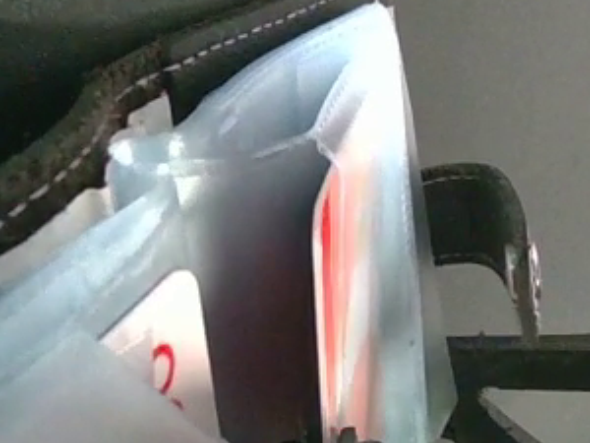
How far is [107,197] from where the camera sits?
0.254 feet

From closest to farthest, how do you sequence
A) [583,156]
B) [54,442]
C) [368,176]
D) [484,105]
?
[54,442] < [368,176] < [484,105] < [583,156]

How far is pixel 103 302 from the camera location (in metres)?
0.075

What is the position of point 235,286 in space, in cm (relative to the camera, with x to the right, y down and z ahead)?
(-0.7, 0.8, 9.2)

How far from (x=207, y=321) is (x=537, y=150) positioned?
16.8 centimetres

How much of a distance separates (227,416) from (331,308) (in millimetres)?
19

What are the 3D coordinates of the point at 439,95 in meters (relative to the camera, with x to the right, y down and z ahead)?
(0.031, -0.027, 0.167)

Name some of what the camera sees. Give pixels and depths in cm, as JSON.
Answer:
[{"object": "card holder", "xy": [48, 188], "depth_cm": 7.1}, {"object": "red-and-white credit card", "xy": [333, 306], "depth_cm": 10.2}]

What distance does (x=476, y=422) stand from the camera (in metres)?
0.165

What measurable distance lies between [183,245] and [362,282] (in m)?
0.037

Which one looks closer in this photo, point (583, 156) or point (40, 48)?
point (40, 48)

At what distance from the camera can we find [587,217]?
299 millimetres

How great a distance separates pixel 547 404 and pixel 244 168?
23.1 cm

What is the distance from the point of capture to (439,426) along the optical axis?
0.513 feet

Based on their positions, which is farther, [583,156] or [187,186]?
[583,156]

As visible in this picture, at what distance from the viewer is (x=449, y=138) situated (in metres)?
0.174

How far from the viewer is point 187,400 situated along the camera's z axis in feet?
0.284

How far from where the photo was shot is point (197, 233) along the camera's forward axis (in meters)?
0.087
